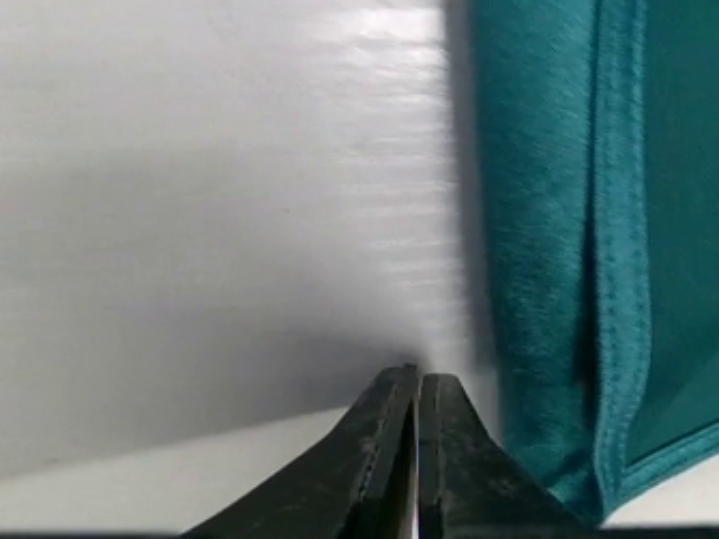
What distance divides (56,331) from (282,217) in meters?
0.038

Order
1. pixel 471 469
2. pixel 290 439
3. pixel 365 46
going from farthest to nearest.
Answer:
pixel 290 439 → pixel 365 46 → pixel 471 469

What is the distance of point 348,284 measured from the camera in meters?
0.139

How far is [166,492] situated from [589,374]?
0.081m

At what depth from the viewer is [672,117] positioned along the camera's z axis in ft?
0.433

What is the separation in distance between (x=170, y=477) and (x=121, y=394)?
0.071 feet

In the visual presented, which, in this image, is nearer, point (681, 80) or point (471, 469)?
point (471, 469)

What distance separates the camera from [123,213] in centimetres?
12.4

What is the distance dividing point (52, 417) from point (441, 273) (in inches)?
2.65

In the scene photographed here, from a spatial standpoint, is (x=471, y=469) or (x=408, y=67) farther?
(x=408, y=67)

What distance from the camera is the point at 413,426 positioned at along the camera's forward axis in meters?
0.133

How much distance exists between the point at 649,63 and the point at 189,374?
0.089 meters

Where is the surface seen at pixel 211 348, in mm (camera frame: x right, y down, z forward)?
(-24, 13, 140)

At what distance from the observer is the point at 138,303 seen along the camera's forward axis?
0.434ft

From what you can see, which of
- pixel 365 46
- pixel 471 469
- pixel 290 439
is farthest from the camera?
pixel 290 439

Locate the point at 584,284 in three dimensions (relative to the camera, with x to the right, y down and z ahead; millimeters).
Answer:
(39, 3, 143)

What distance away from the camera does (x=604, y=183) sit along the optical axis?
0.133 m

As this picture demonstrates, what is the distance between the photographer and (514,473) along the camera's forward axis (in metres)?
0.094

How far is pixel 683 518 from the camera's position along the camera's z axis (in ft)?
0.655

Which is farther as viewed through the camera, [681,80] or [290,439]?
[290,439]

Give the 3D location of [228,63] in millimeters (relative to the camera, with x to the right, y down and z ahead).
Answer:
(-17, -27, 115)

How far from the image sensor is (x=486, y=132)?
128 mm

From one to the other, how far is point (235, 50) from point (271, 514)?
0.202ft
